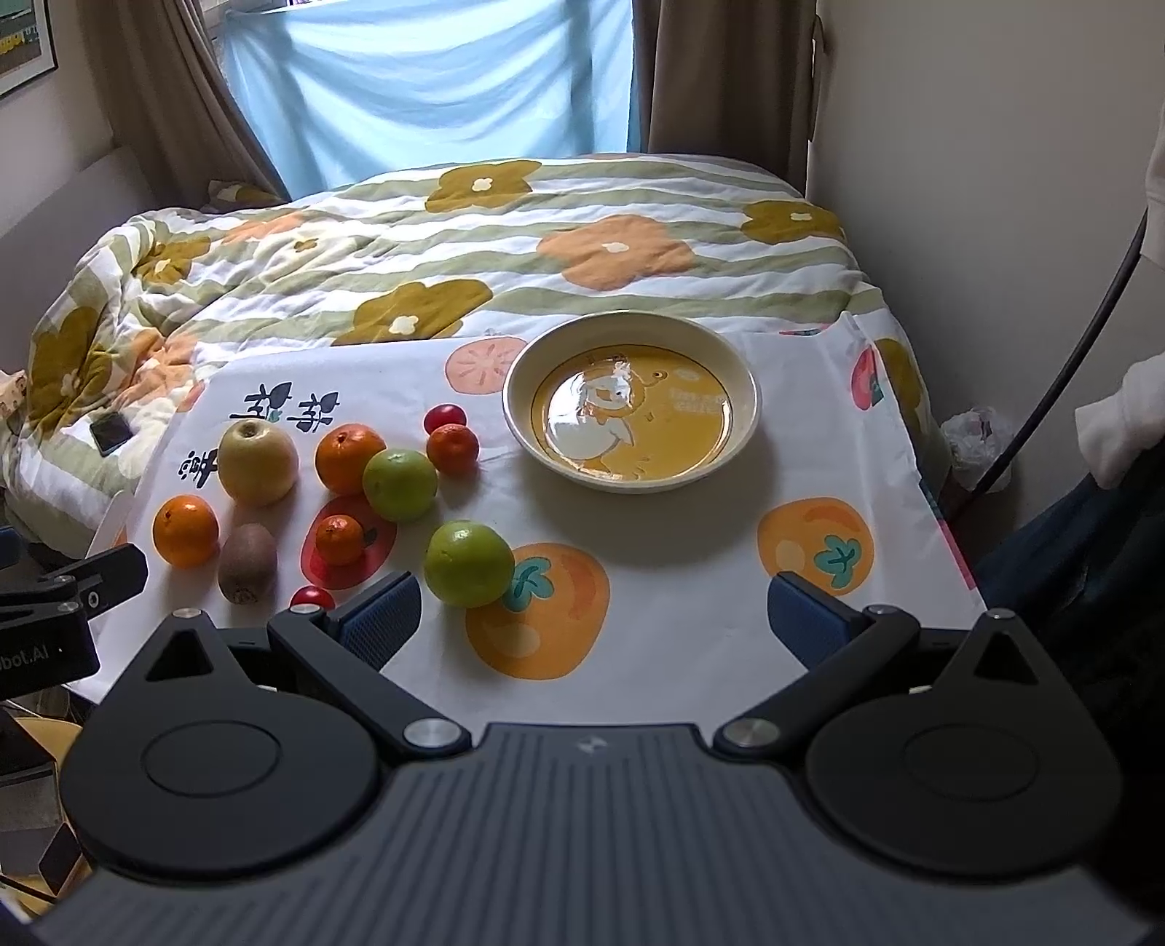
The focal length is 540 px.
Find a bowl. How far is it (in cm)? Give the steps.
Position in the image: (620, 402)
Edge pixels: (503, 402), (760, 402)
Span in the image = 760 - 503 = 257 px
Real span: about 20.0 cm
Distance from the camera = focal length * real span / span in the image = 540 * 20.0 / 257 = 42.0 cm
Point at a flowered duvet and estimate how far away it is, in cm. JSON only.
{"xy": [479, 247], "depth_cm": 101.0}
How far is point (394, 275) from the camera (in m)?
0.988
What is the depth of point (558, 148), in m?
1.549
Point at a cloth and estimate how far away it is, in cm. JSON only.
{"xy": [721, 70], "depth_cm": 121.5}
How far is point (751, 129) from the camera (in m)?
1.349
